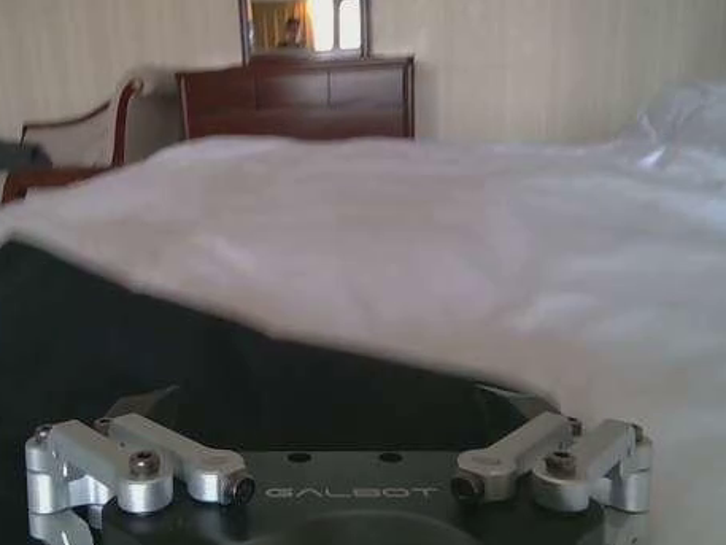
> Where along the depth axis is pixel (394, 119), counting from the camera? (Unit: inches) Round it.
Seen from the camera, pixel (394, 119) lies at a depth of 116 inches.
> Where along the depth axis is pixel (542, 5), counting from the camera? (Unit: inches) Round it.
Seen from the camera, pixel (542, 5) lies at a depth of 125 inches.
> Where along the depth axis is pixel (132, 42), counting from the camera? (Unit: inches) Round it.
Seen from the camera, pixel (132, 42) lies at a depth of 133 inches.
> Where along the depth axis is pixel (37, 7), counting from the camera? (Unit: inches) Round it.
Seen from the camera, pixel (37, 7) lies at a depth of 132 inches.
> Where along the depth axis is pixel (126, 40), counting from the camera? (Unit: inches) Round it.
Seen from the camera, pixel (126, 40) lies at a depth of 133 inches.
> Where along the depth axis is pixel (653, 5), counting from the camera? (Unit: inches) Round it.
Seen from the camera, pixel (653, 5) lies at a depth of 124 inches.
